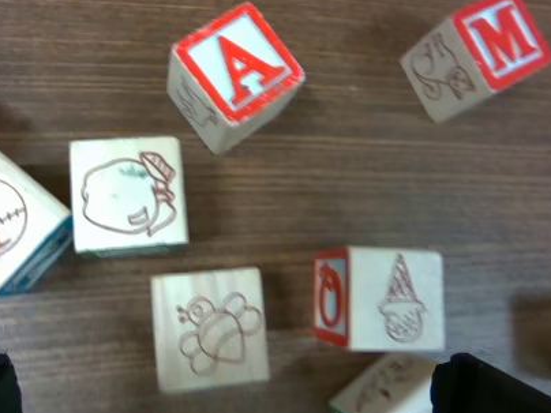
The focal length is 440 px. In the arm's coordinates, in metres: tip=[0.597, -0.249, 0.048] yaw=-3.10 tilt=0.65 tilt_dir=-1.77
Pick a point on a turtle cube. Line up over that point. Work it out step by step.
Turtle cube: pixel (209, 308)
Going straight down, the gripper lands at: (212, 363)
Gap right in the image ≈ -0.001 m
Gap up in the image ≈ 0.014 m
Image right, in the arm's axes = (cos(yaw), sin(yaw)) = (cos(-3.10), sin(-3.10)) = (-0.999, -0.042)
Image up, in the arm's axes = (-sin(yaw), cos(yaw)) = (0.042, -0.999)
Move = gap right * image right + gap up * image up = -0.001 * (-0.999, -0.042) + 0.014 * (0.042, -0.999) = (0.002, -0.014) m
New position = tip + move = (0.597, -0.249) + (0.002, -0.014) = (0.599, -0.263) m
Distance to move = sqrt(0.002^2 + (-0.014)^2) = 0.014 m
Already lined up (within 0.02 m)? 0.014 < 0.02, so yes
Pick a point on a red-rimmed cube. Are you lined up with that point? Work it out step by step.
Red-rimmed cube: pixel (484, 49)
Going straight down, the gripper lands at: (212, 363)
Gap right in the image ≈ 0.089 m
Gap up in the image ≈ 0.099 m
Image right, in the arm's axes = (cos(yaw), sin(yaw)) = (cos(-3.10), sin(-3.10)) = (-0.999, -0.042)
Image up, in the arm's axes = (-sin(yaw), cos(yaw)) = (0.042, -0.999)
Move = gap right * image right + gap up * image up = 0.089 * (-0.999, -0.042) + 0.099 * (0.042, -0.999) = (-0.085, -0.103) m
New position = tip + move = (0.597, -0.249) + (-0.085, -0.103) = (0.512, -0.352) m
Distance to move = sqrt((-0.085)^2 + (-0.103)^2) = 0.134 m
Lined up (within 0.02 m)? 0.134 >= 0.02, so no
